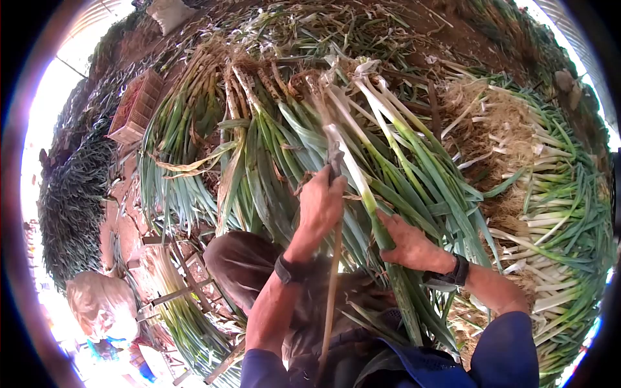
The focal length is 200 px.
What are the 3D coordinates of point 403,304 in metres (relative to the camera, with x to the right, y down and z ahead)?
(0.155, 0.209, 0.325)

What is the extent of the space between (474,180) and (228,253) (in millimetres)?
1076

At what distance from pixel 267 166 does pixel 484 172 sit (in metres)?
0.96

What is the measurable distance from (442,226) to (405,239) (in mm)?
216

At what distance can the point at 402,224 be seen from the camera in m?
0.38

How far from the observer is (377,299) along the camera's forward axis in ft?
1.59

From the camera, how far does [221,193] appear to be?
618mm

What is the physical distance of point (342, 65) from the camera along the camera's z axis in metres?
0.66

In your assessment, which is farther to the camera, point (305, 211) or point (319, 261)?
point (319, 261)

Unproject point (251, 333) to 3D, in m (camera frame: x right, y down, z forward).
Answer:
(-0.128, 0.238, 0.269)

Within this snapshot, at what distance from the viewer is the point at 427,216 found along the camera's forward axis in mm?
468

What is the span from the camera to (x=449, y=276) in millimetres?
285

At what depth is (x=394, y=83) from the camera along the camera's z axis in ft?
2.41

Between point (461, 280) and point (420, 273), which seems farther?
point (420, 273)

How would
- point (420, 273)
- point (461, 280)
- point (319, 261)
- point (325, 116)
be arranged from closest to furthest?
point (461, 280) < point (420, 273) < point (319, 261) < point (325, 116)

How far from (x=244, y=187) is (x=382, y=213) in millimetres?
441

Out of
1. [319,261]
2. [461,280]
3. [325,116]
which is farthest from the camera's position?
[325,116]

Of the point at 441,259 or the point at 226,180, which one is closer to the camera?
the point at 441,259

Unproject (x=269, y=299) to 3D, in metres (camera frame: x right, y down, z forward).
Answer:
(-0.090, 0.169, 0.291)

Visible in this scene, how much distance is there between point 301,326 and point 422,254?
0.33 meters

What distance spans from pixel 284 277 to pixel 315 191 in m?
0.15

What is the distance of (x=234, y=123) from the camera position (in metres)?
0.58

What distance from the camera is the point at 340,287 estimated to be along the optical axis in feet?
1.60
